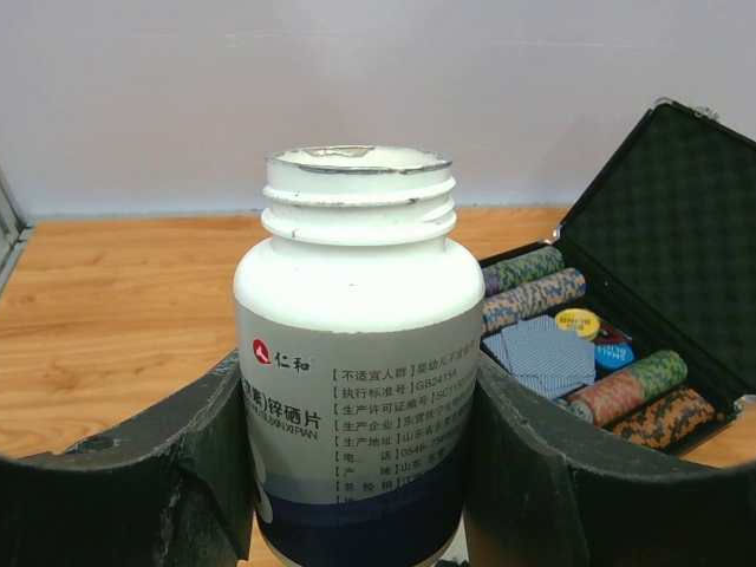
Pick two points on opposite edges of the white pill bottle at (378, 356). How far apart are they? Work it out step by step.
True size ≈ 4.6 cm
Edges: (239, 356), (477, 356)
Size in pixels = 477 - 239 = 238 px
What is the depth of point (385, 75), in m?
0.652
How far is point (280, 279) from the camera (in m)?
0.087
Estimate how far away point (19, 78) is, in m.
0.594
